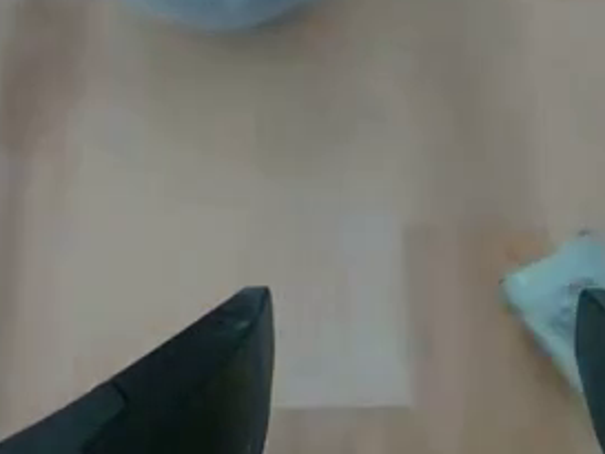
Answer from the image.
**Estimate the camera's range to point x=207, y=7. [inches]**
Approximately 7.6 inches

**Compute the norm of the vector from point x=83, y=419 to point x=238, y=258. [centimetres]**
Approximately 12.1 centimetres

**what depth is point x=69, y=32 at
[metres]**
Approximately 0.207 metres

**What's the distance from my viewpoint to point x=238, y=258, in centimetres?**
Approximately 19.0 centimetres

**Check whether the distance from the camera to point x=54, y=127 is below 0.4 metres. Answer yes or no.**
Yes

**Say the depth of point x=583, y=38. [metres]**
Approximately 0.223 metres

